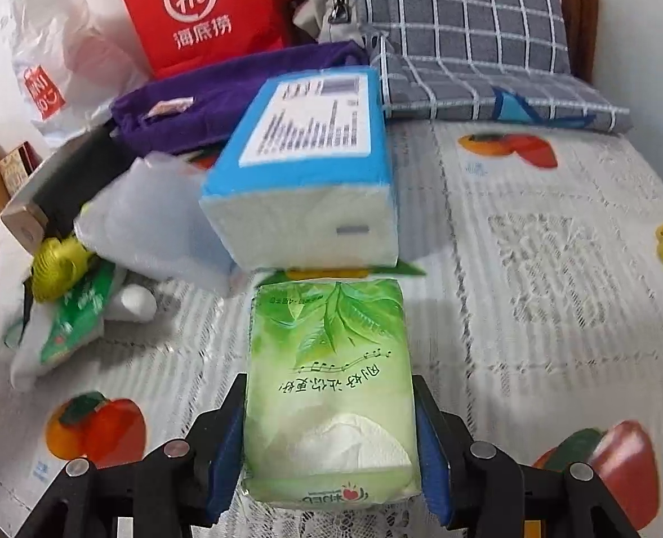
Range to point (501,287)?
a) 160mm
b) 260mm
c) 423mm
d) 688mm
a) 160mm
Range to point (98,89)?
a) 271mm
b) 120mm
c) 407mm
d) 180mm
c) 407mm
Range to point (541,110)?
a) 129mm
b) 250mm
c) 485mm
b) 250mm
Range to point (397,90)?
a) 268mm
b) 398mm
a) 268mm
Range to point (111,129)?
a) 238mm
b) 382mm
b) 382mm
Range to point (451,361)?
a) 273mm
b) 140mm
b) 140mm
